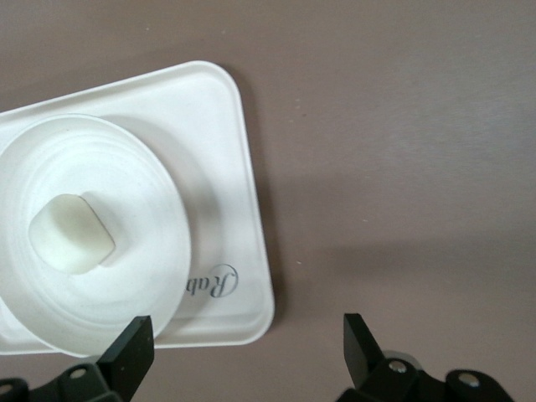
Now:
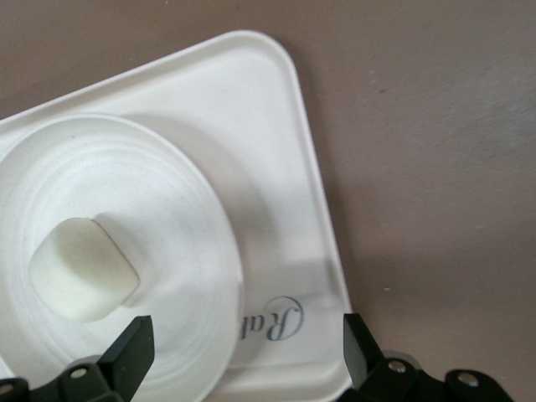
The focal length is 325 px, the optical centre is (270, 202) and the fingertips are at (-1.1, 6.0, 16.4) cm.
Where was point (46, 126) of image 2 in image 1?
[46, 121]
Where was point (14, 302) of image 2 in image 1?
[13, 258]
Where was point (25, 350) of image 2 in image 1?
[20, 295]
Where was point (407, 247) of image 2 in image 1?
[315, 232]
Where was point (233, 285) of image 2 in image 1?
[185, 254]
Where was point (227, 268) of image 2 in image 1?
[182, 240]
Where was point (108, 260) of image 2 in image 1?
[91, 228]
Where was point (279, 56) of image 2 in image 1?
[228, 82]
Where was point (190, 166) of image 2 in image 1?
[156, 161]
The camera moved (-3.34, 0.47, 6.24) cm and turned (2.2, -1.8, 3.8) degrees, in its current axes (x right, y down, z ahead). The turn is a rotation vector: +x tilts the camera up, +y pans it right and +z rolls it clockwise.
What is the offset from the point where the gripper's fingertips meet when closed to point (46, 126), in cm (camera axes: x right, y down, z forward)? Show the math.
Same point in image 1: (46, 121)
Lens distortion: small
Corrected for the turn = (46, 121) rotated by (-2.2, 1.8, -3.8) degrees = (58, 150)
Disparity in y = 150 - 126 = 24 px
Pixels from centre = 150 - 202 = -52 px
Depth = (focal length × move down - pixels from centre × move ahead) / disparity = (325 × 0.47 - (-52) × 6.24) / 24 = (152.75 - (-324.48)) / 24 = 477.23 / 24 = 19.9 cm
Right of the camera ≈ -13.9 cm
Down from the camera ≈ -4.7 cm
Offset = (right, down, depth) - fingertips = (-13.9, -4.7, 19.9) - (-1.1, 6.0, 16.4) = (-12.8, -10.7, 3.5) cm
Would closing now pinch that exact spot? no
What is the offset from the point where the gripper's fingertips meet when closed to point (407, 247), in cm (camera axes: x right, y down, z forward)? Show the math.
Same point in image 1: (315, 232)
Lens distortion: small
Corrected for the turn = (315, 232) rotated by (-2.2, 1.8, -3.8) degrees = (328, 241)
Disparity in x = 328 - 407 = -79 px
Pixels from centre = 328 - 270 = 58 px
Depth = (focal length × move right - pixels from centre × move ahead) / disparity = (325 × (-3.34) - 58 × 6.24) / (-79) = (-1085.5 - 361.92) / (-79) = -1447.42 / (-79) = 18.3 cm
Right of the camera = (x - centre x) × depth / focal length = (407 - 270) × 18.3 / 325 = 7.7 cm
Down from the camera = (y - centre y) × depth / focal length = (247 - 202) × 18.3 / 325 = 2.5 cm
Offset = (right, down, depth) - fingertips = (7.7, 2.5, 18.3) - (-1.1, 6.0, 16.4) = (8.8, -3.5, 1.9) cm
Would closing now pinch that exact spot? no
